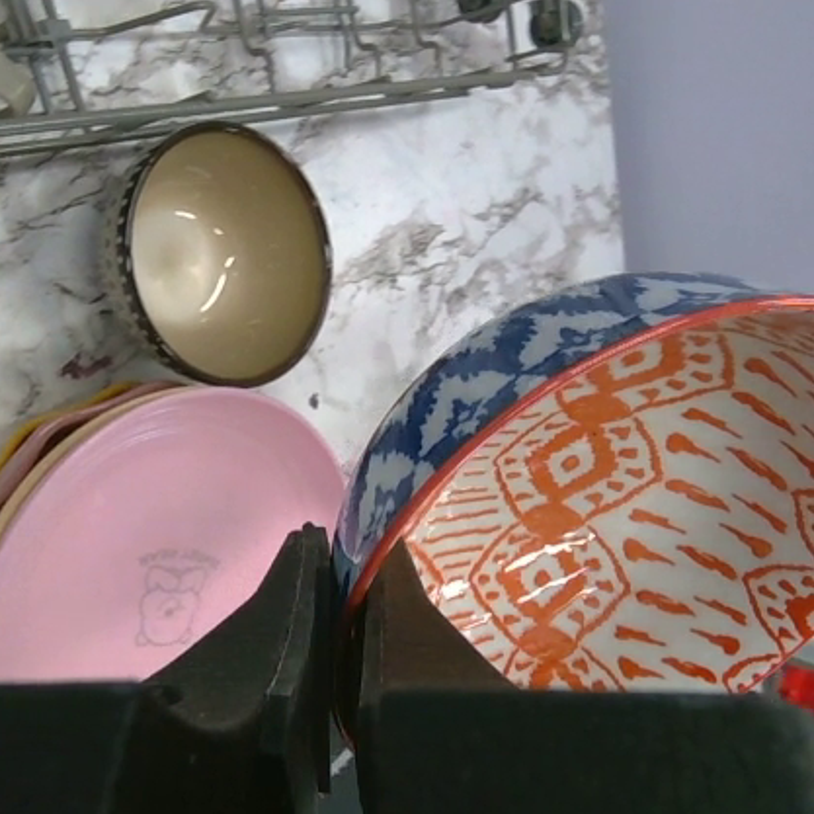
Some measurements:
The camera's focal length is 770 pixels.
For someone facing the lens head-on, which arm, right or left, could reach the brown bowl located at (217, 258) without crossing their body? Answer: right
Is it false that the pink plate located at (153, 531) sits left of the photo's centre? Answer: no
